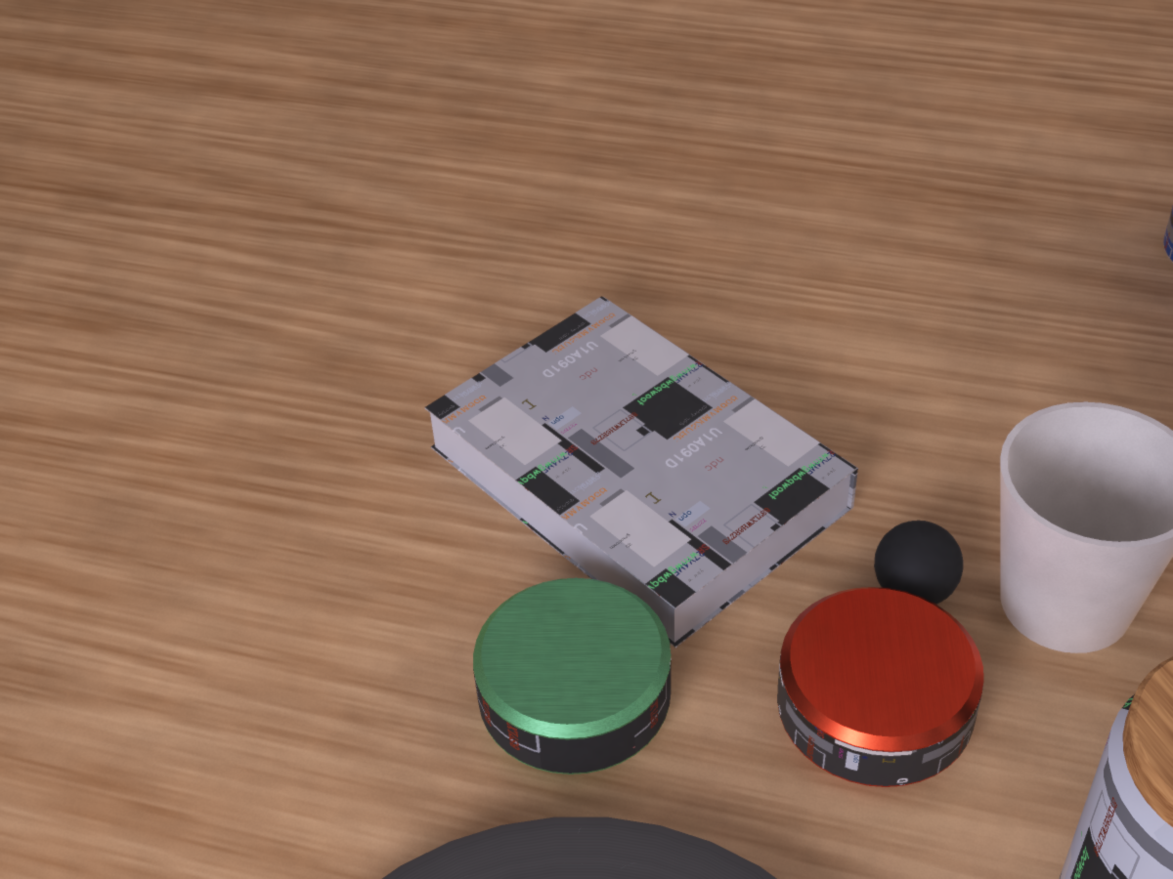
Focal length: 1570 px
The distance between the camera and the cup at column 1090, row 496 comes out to 71.5 centimetres.
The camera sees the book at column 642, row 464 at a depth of 75.4 centimetres.
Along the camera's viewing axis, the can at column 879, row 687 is 65.1 centimetres out.
